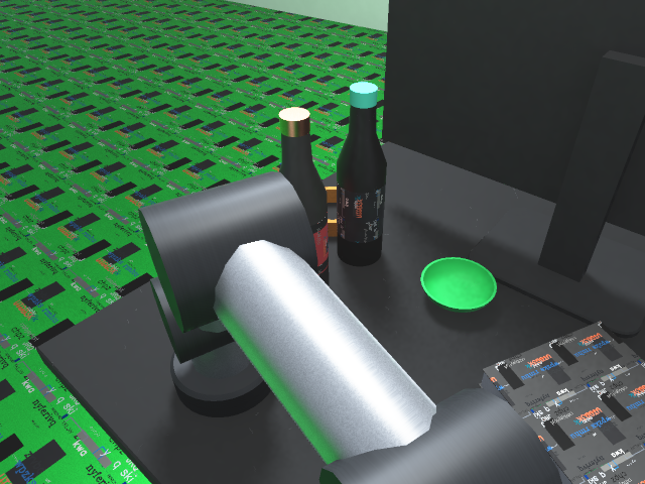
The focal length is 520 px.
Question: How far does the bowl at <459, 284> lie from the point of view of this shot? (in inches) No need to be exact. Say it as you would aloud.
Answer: Twenty-five inches.

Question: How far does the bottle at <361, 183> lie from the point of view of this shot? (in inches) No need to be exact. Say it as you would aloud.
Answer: Twenty-four inches.

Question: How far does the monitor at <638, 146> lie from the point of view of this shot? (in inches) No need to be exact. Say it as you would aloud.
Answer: Twenty-one inches.

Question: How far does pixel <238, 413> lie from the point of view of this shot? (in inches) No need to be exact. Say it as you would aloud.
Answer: Twenty inches.

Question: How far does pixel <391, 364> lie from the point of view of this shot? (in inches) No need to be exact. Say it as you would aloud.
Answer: Eleven inches.

